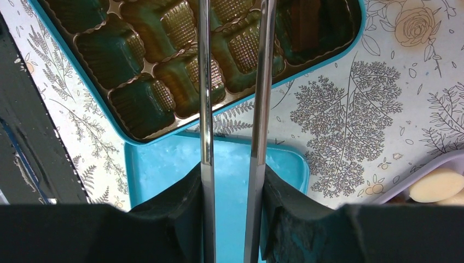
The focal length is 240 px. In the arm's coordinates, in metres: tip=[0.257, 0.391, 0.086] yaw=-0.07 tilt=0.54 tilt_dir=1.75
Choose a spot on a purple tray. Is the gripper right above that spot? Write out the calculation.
Purple tray: pixel (450, 161)
Going straight down, the gripper lands at: (246, 124)
Gap right in the picture ≈ 0.171 m
Gap up in the picture ≈ -0.021 m
Picture right, in the arm's axes = (cos(yaw), sin(yaw)) = (cos(-0.07), sin(-0.07)) = (0.998, -0.070)
Picture up, in the arm's axes = (-sin(yaw), cos(yaw)) = (0.070, 0.998)
Move = gap right * picture right + gap up * picture up = 0.171 * (0.998, -0.070) + (-0.021) * (0.070, 0.998) = (0.169, -0.033) m
Target = tip + move = (0.257, 0.391) + (0.169, -0.033) = (0.426, 0.358) m
Distance to move = sqrt(0.169^2 + (-0.033)^2) = 0.172 m
Lined up (within 0.02 m)? 0.172 >= 0.02, so no
